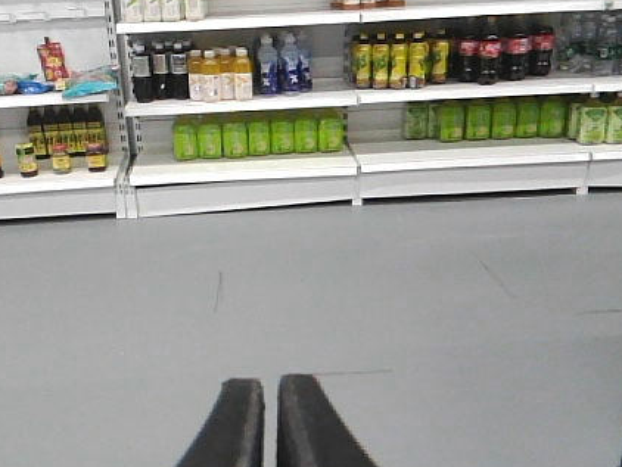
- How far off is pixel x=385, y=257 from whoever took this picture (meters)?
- About 2.50m
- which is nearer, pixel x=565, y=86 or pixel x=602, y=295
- Pixel x=602, y=295
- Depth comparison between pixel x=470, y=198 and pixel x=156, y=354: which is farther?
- Pixel x=470, y=198
